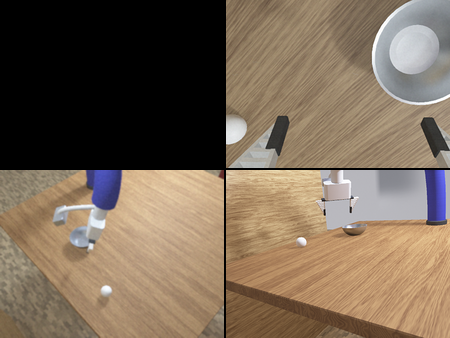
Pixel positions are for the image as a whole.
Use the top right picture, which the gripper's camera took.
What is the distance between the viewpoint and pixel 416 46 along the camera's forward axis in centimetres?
21.3

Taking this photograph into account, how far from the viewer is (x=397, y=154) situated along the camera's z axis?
271 mm

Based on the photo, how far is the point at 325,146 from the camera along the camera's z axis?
0.272 meters

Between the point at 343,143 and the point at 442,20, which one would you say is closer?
the point at 442,20

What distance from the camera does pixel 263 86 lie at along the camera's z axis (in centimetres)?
24.5

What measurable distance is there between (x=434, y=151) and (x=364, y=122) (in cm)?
14.4

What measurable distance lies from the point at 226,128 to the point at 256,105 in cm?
4.6

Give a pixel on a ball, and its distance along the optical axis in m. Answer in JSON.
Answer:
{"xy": [230, 129], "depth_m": 0.229}

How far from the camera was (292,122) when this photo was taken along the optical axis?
0.857ft

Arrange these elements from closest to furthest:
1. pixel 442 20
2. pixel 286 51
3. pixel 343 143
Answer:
1. pixel 442 20
2. pixel 286 51
3. pixel 343 143

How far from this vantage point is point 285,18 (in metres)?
0.214

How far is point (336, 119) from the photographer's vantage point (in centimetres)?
25.6

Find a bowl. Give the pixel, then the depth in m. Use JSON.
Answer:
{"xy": [425, 50], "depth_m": 0.214}

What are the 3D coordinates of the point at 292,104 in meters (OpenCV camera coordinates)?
(-0.066, 0.029, 0.251)

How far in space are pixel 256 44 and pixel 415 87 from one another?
0.210 meters

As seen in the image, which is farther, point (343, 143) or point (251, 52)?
point (343, 143)

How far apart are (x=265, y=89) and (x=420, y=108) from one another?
0.717ft

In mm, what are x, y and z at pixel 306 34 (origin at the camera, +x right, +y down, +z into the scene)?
(-40, -62, 219)

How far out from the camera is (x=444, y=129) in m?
0.253
